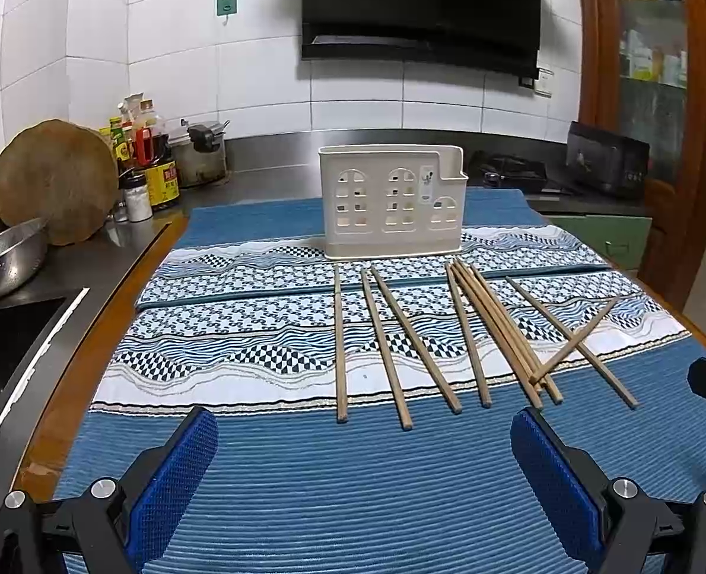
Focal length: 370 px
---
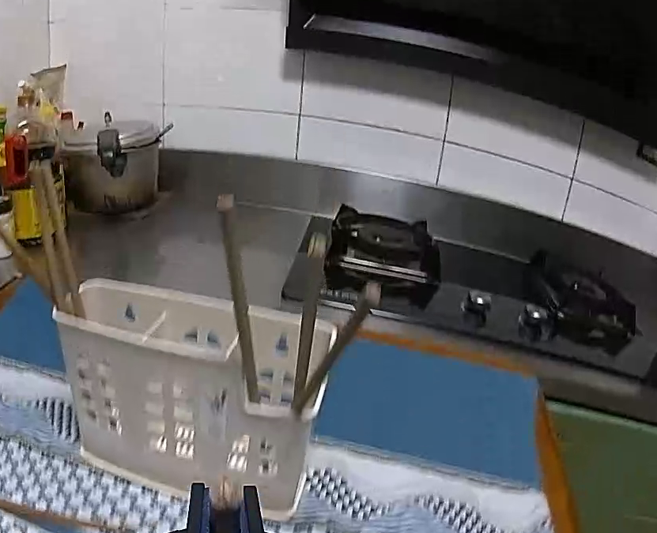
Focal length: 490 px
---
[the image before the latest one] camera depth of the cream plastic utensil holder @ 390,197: 45.1 centimetres
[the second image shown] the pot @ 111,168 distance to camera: 82.6 centimetres
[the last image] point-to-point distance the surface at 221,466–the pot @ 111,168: 68.1 centimetres
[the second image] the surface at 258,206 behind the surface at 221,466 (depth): 83.1 centimetres
